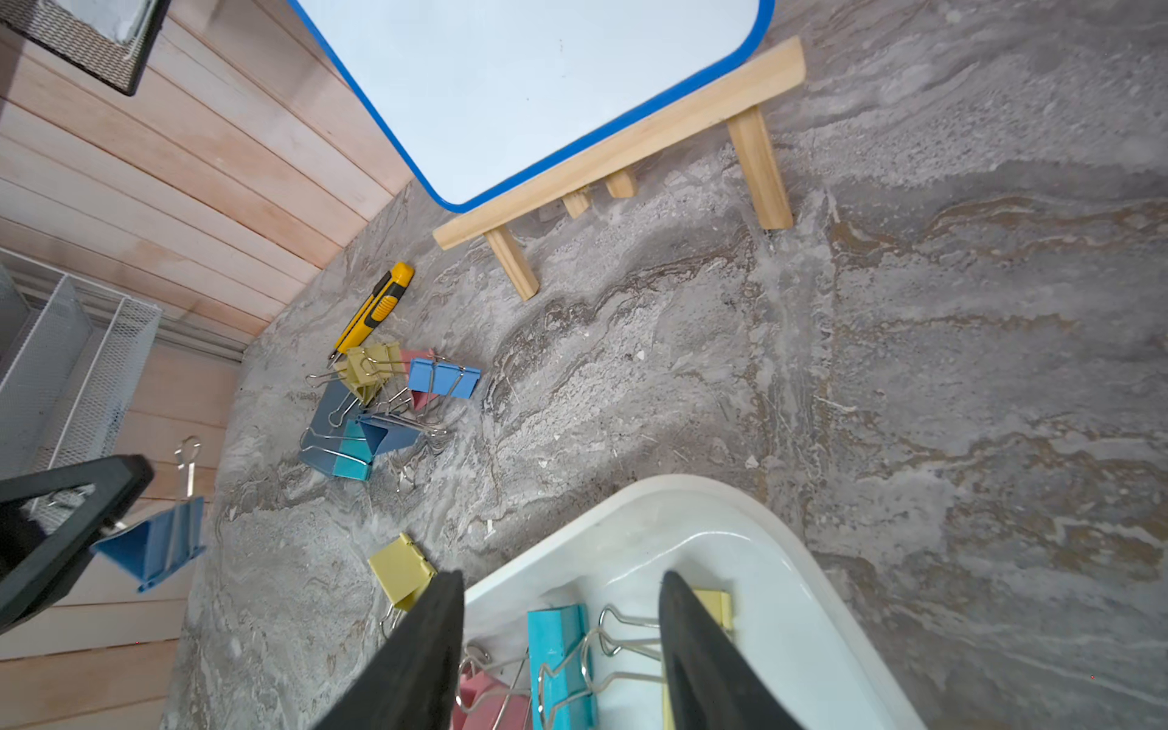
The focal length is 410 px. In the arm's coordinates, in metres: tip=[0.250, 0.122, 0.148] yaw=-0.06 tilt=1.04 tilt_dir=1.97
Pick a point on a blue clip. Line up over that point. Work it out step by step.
Blue clip: pixel (444, 378)
Where the gripper would land: (735, 575)
Error right in the picture ≈ -0.197 m
Error up in the picture ≈ 0.129 m
Picture right, in the arm's axes = (cos(yaw), sin(yaw)) = (cos(-0.06), sin(-0.06)) = (0.998, -0.060)
Picture up, in the arm's axes = (-sin(yaw), cos(yaw)) = (0.060, 0.998)
Move = error right * picture right + error up * picture up = -0.197 * (0.998, -0.060) + 0.129 * (0.060, 0.998) = (-0.189, 0.141) m
New position = tip + move = (0.250, 0.122) + (-0.189, 0.141) = (0.061, 0.263) m
Distance to move = sqrt((-0.189)^2 + 0.141^2) = 0.236 m
Lined up before moving (within 0.02 m)? 0.236 >= 0.02, so no
